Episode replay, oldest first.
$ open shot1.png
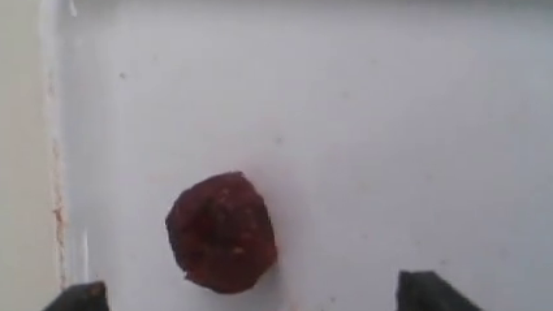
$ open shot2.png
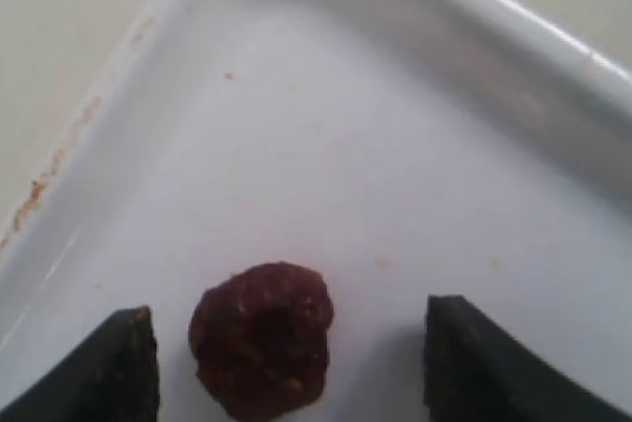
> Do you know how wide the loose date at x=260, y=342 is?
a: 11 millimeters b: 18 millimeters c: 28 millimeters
c
